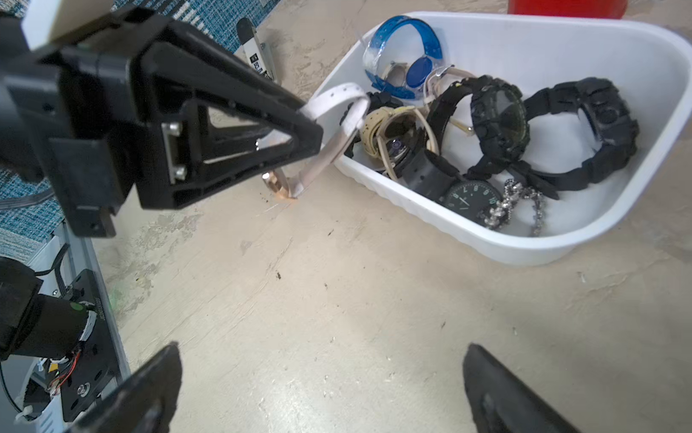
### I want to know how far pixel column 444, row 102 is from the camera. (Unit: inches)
9.8 in.

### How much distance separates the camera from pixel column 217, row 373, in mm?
269 mm.

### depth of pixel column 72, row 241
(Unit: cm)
48.7 cm.

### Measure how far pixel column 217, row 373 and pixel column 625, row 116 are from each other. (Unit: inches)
14.3 in.

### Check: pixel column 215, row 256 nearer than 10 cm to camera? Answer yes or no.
No.

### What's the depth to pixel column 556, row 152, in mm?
240 mm.

